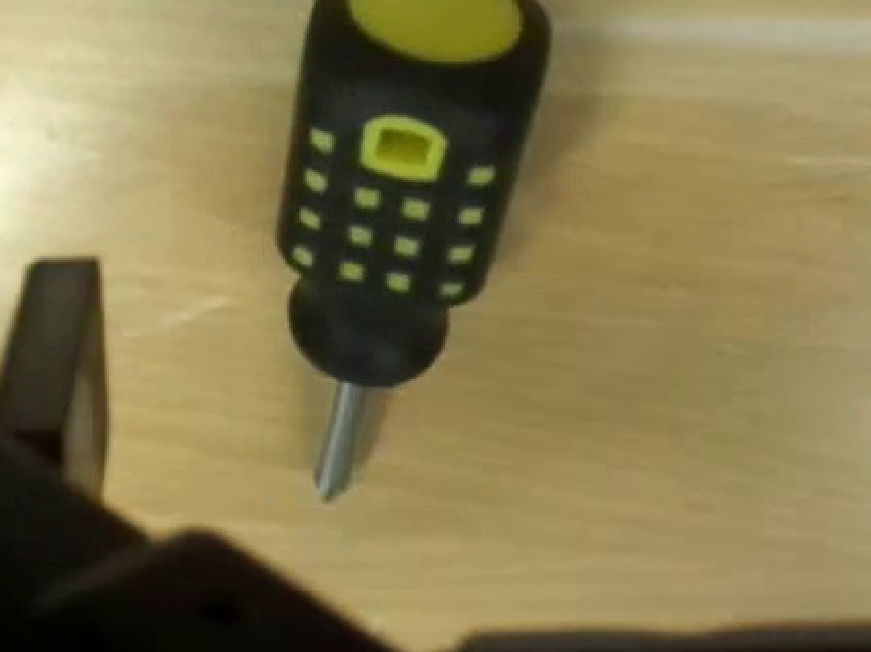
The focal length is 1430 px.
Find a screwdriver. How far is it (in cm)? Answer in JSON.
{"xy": [420, 79], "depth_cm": 19.0}
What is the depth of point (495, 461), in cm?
28.4
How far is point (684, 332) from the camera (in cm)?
26.0
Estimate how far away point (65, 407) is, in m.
0.126
